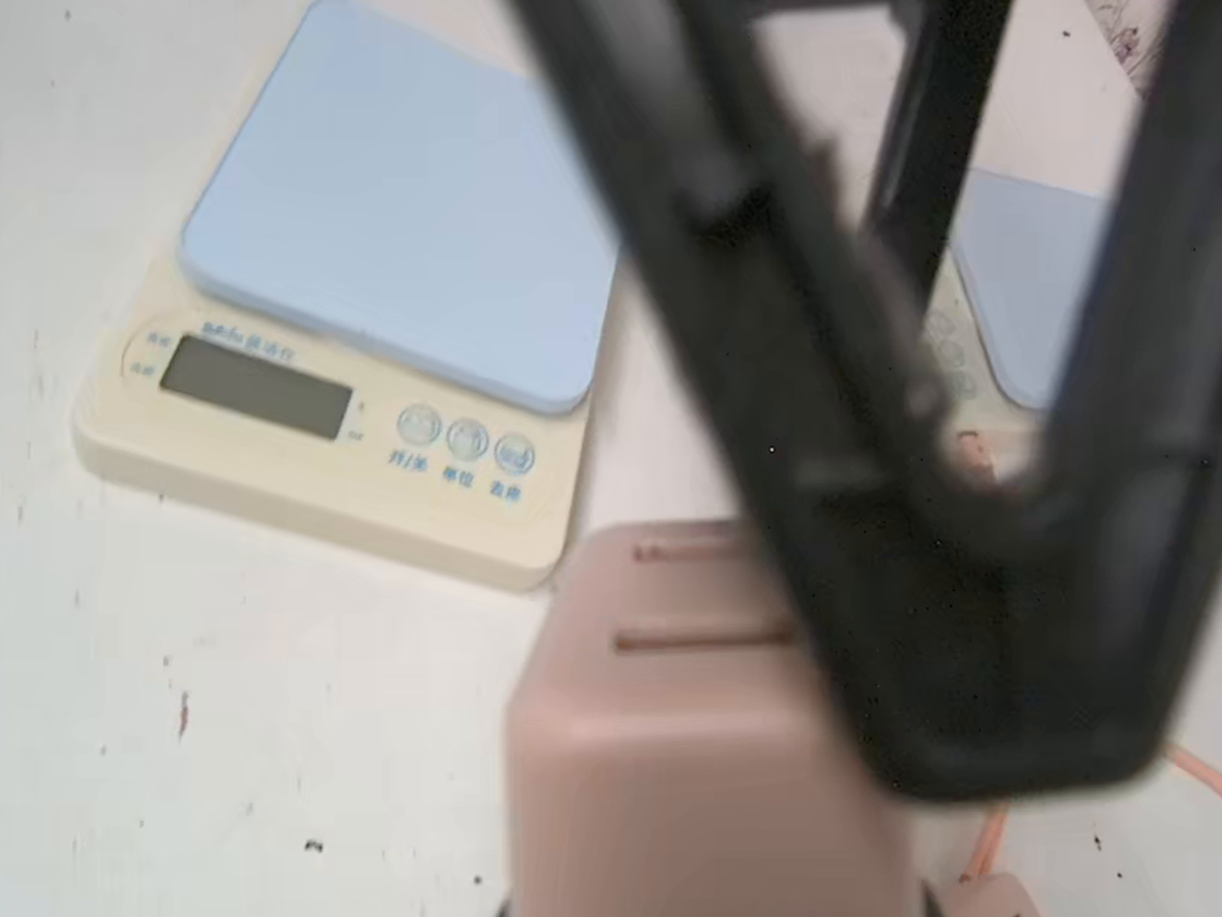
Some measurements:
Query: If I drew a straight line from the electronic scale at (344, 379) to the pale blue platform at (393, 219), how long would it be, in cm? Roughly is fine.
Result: 5
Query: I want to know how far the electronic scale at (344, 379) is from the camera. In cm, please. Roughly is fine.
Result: 29
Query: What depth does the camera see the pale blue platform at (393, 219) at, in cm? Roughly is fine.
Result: 32
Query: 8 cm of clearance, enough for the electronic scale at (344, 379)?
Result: no
